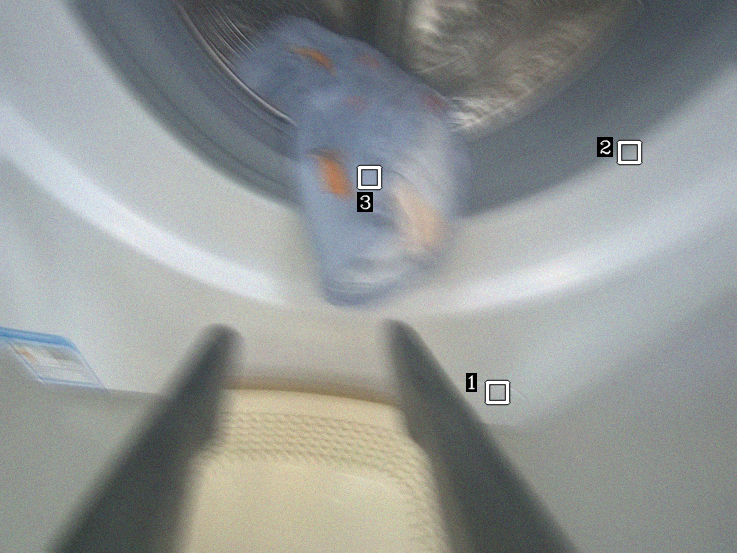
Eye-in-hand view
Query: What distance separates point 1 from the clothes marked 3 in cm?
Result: 29.4 centimeters.
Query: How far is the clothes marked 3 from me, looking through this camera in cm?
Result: 19.5 centimeters.
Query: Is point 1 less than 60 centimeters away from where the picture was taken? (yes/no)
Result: Yes.
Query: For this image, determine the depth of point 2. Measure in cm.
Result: 21.3 centimeters.
